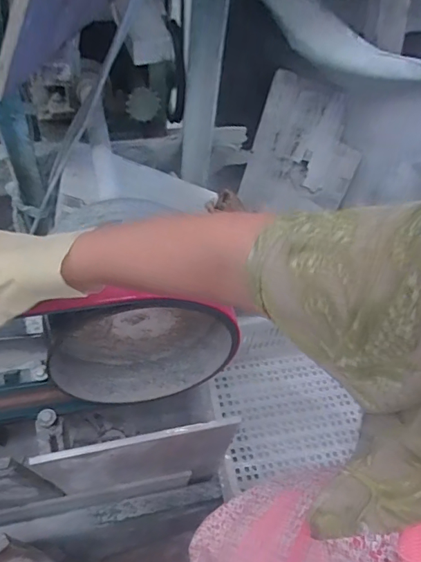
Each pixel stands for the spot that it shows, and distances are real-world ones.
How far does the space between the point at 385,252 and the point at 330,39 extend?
1.159 meters

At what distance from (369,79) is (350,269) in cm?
106.0

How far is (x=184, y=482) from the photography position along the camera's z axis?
2.847 ft

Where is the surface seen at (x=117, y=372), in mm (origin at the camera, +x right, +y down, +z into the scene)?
(-161, 163, 735)

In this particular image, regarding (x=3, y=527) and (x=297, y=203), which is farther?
(x=297, y=203)

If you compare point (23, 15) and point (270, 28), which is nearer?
point (23, 15)

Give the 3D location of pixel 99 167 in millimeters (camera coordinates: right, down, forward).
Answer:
(-225, -209, 943)

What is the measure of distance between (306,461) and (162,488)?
0.345m

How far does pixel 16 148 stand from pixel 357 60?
0.798 m

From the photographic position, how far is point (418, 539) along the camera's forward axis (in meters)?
0.175

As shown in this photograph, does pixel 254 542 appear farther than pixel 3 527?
No

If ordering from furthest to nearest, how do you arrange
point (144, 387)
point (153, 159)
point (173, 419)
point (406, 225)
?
point (173, 419) > point (153, 159) > point (144, 387) > point (406, 225)

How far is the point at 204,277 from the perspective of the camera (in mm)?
352

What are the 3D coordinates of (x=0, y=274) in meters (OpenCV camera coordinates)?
(-0.199, -0.001, 0.417)

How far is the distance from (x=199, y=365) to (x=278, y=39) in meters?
0.889

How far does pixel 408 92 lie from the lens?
1113 mm

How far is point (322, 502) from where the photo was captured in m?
0.257

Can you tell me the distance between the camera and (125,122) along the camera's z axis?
3.546ft

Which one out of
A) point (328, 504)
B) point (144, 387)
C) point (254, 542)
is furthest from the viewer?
point (144, 387)

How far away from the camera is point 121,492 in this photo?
2.654 feet

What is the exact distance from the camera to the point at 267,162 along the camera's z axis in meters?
1.401

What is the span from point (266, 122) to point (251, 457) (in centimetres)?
95.3

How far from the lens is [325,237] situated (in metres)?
0.262
